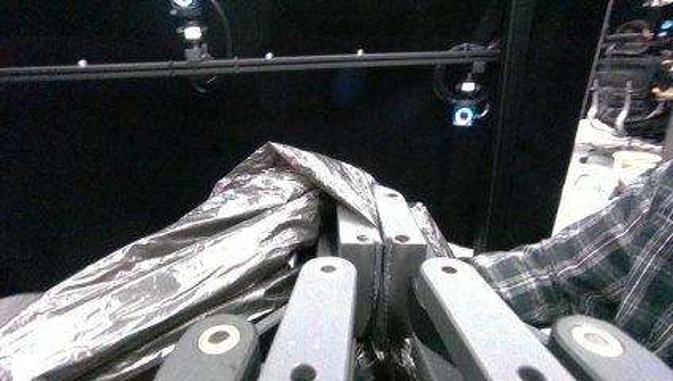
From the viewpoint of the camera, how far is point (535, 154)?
1.179 metres

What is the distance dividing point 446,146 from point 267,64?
74.7cm

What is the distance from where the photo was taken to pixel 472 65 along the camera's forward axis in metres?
1.188

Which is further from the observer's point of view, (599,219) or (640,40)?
(640,40)

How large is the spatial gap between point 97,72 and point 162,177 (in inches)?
15.50

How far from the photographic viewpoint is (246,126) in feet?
4.053

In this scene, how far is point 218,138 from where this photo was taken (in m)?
1.241

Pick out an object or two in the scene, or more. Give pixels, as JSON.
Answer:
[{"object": "shiny bag", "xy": [197, 262]}]

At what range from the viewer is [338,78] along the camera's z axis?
1205 mm

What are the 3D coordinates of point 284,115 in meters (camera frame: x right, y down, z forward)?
(-0.185, -0.271, 1.234)

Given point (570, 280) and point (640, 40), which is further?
point (640, 40)

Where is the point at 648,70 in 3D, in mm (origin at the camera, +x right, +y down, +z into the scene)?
(2596, -1001, 2852)

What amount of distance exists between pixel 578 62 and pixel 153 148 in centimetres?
141.2

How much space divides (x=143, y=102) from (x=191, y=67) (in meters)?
0.233

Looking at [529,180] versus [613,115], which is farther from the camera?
[613,115]

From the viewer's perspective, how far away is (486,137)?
1.285 metres

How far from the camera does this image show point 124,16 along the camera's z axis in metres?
1.056

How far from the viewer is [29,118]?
1.133 m
